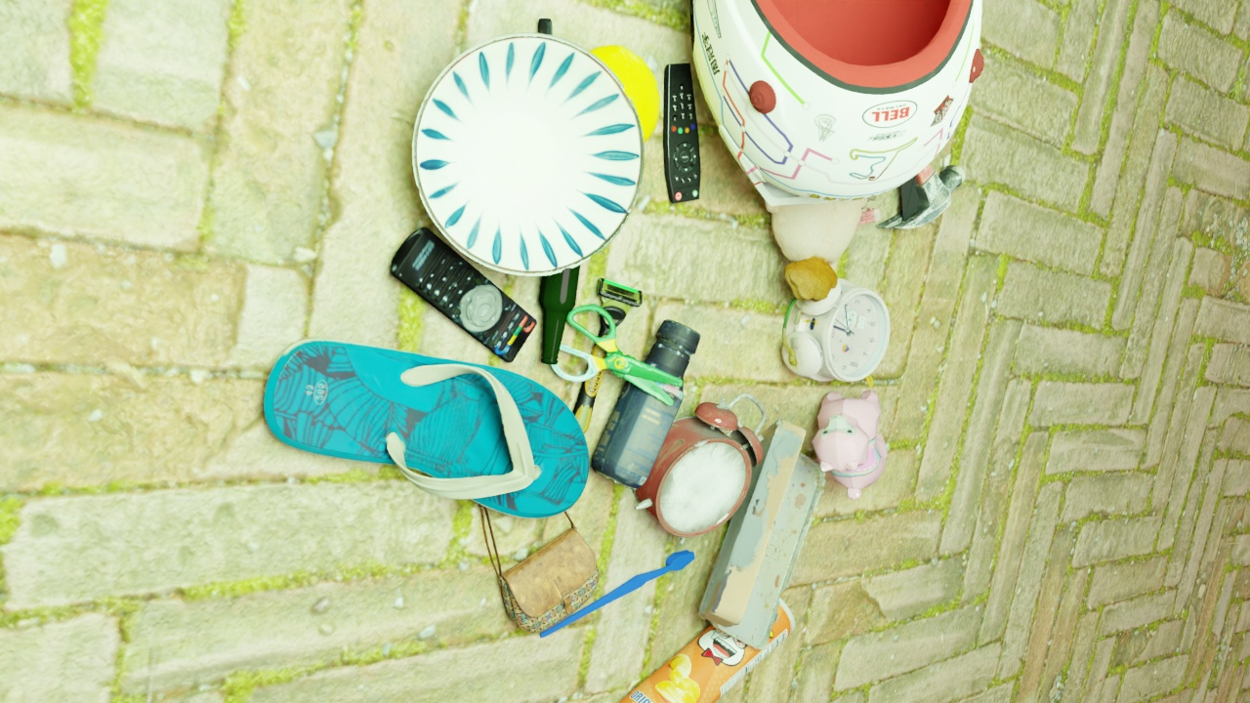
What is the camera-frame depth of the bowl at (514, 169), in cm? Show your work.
Edges: (528, 33), (528, 276)
Actual span across the line of sight ≈ 18.8 cm
Span in the image = 276 − 33 = 243 px
Focal length ≈ 900 px
Distance from the camera = focal length × actual span / span in the image = 900 × 18.8 / 243 = 69.6 cm
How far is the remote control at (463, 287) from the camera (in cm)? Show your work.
Edges: (401, 244), (524, 342)
Actual span across the line of sight ≈ 12.8 cm
Span in the image = √((524 − 401)² + (342 − 244)²) = 157 px
Distance from the camera = focal length × actual span / span in the image = 900 × 12.8 / 157 = 73.4 cm
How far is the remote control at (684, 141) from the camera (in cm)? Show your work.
Edges: (679, 63), (685, 202)
Actual span across the line of sight ≈ 12.9 cm
Span in the image = √((685 − 679)² + (202 − 63)²) = 139 px
Distance from the camera = focal length × actual span / span in the image = 900 × 12.9 / 139 = 83.5 cm
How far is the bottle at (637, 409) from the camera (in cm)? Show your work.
Edges: (685, 325), (614, 481)
Actual span across the line of sight ≈ 16.1 cm
Span in the image = √((685 − 614)² + (481 − 325)²) = 171 px
Distance from the camera = focal length × actual span / span in the image = 900 × 16.1 / 171 = 84.7 cm
